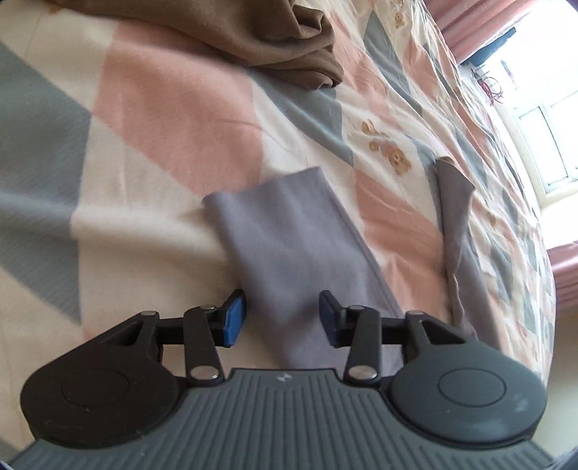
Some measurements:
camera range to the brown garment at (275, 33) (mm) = 162
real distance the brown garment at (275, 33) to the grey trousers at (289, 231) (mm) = 149
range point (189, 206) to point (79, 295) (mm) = 78
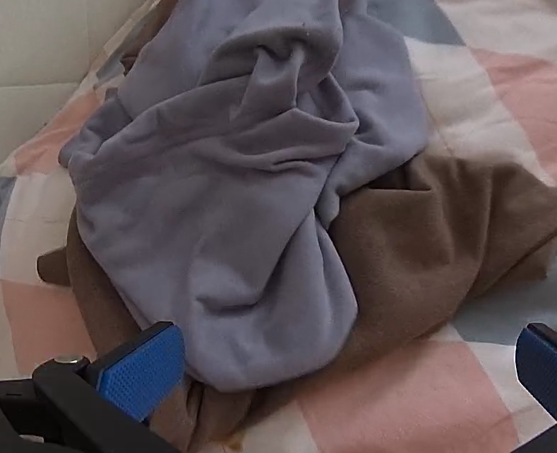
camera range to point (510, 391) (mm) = 294
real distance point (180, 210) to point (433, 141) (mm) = 180
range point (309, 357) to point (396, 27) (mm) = 257
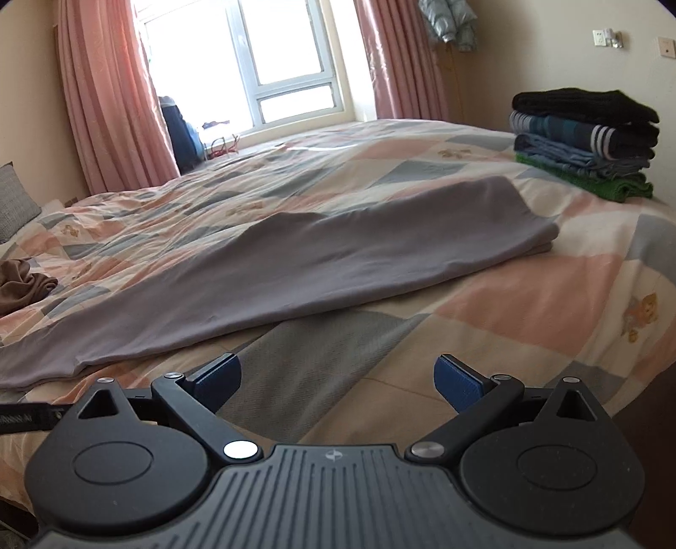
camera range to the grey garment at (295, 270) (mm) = 330
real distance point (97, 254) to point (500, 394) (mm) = 897
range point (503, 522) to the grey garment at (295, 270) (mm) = 308
